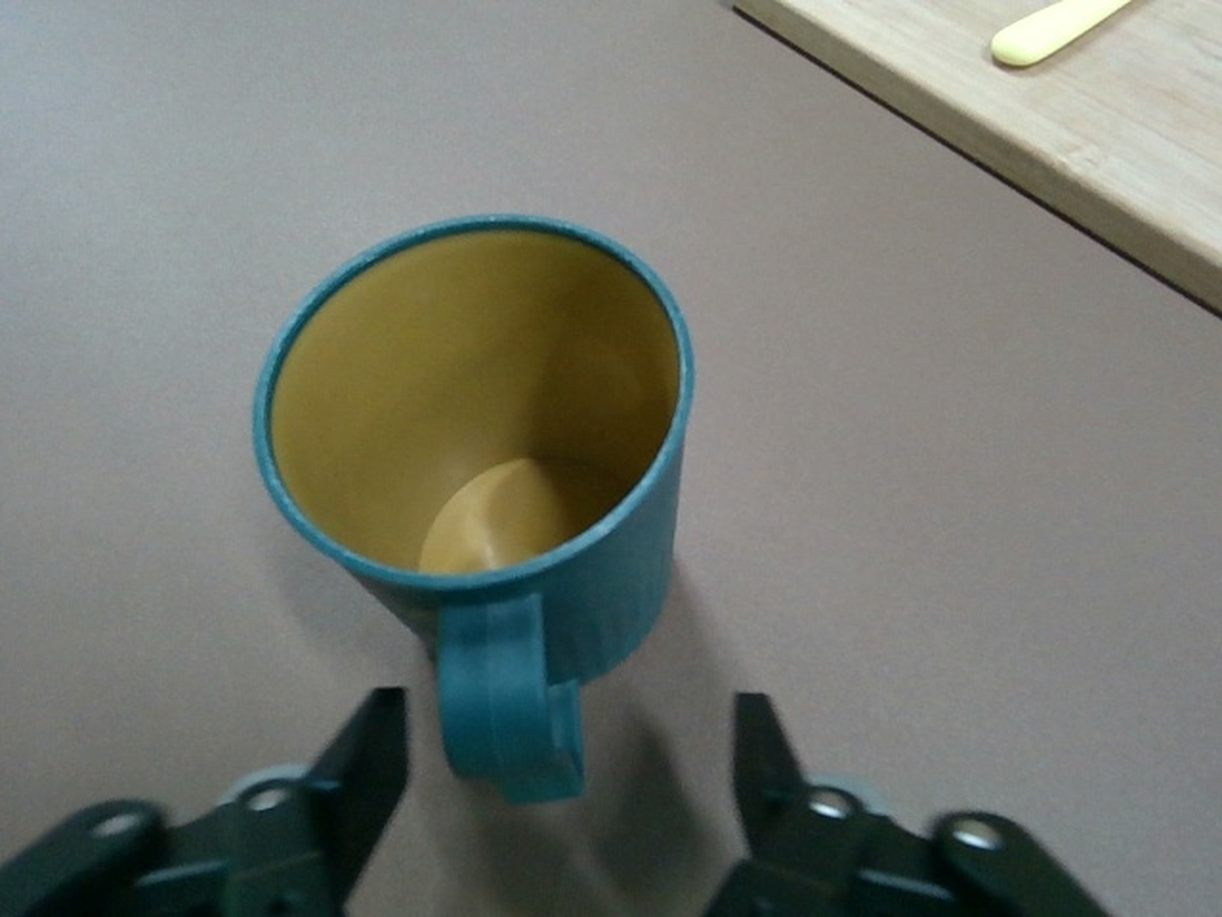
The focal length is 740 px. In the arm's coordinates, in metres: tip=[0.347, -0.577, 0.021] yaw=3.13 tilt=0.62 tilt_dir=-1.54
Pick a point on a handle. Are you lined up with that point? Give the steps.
Handle: pixel (506, 709)
Where the gripper would land if lowered straight down: (570, 746)
Error right in the picture ≈ -0.005 m
Error up in the picture ≈ -0.003 m
Picture right, in the arm's axes = (cos(yaw), sin(yaw)) = (cos(3.13), sin(3.13)) = (-1.000, 0.012)
Picture up, in the arm's axes = (-sin(yaw), cos(yaw)) = (-0.012, -1.000)
Move = error right * picture right + error up * picture up = -0.005 * (-1.000, 0.012) + (-0.003) * (-0.012, -1.000) = (0.005, 0.003) m
Target = tip + move = (0.347, -0.577) + (0.005, 0.003) = (0.352, -0.574) m
Distance to move = sqrt(0.005^2 + 0.003^2) = 0.006 m
Lined up (within 0.02 m)? 0.006 < 0.02, so yes
